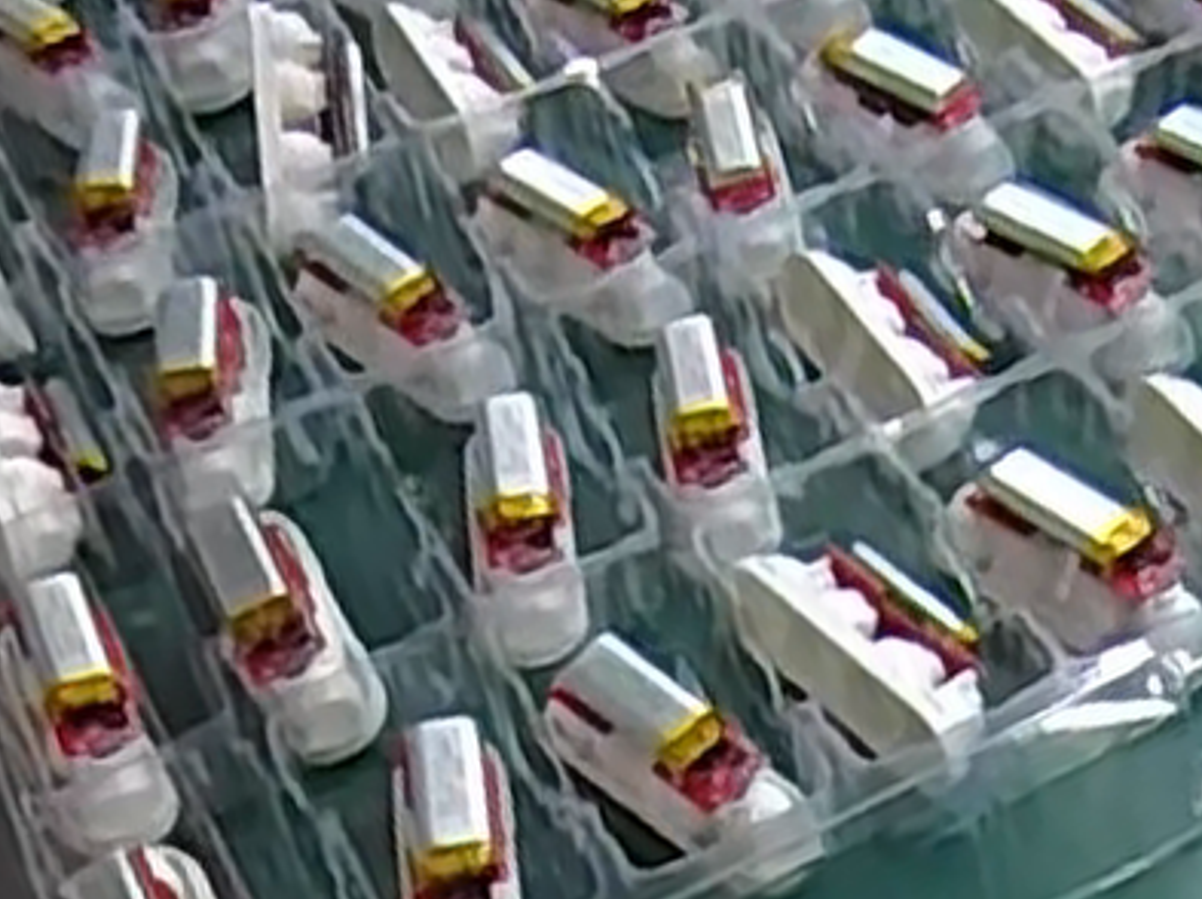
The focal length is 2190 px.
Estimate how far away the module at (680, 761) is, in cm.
39.1
